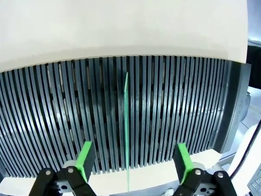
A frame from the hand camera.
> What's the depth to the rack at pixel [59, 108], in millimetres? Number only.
176
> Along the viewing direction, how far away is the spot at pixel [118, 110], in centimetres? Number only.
19.6
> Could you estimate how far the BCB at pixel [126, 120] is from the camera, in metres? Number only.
0.194
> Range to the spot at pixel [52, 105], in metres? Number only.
0.174
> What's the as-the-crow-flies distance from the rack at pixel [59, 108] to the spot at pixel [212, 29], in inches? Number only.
10.3
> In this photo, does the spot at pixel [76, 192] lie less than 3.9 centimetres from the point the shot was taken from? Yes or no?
No
